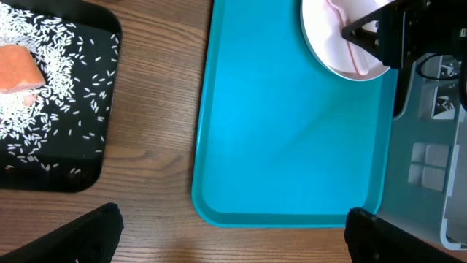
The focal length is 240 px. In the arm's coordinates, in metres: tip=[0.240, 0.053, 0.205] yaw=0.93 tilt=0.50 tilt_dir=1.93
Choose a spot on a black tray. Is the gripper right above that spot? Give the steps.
Black tray: at (67, 150)
Spot straight below the gripper: (185, 152)
Offset right in the image ≈ -0.130 m
Offset up in the image ≈ 0.007 m
Image right, in the arm's axes = (cos(yaw), sin(yaw)) = (cos(0.93), sin(0.93)) = (0.598, 0.802)
Image up, in the arm's axes = (-sin(yaw), cos(yaw)) = (-0.802, 0.598)
Move = offset right · image right + offset up · image up = -0.130 · (0.598, 0.802) + 0.007 · (-0.802, 0.598) = (-0.083, -0.100) m
Goal = tip + move = (0.240, 0.053) + (-0.083, -0.100) = (0.157, -0.047) m
Distance to move = √((-0.083)² + (-0.100)²) = 0.130 m
Lined up (within 0.02 m)? 0.130 ≥ 0.02, so no
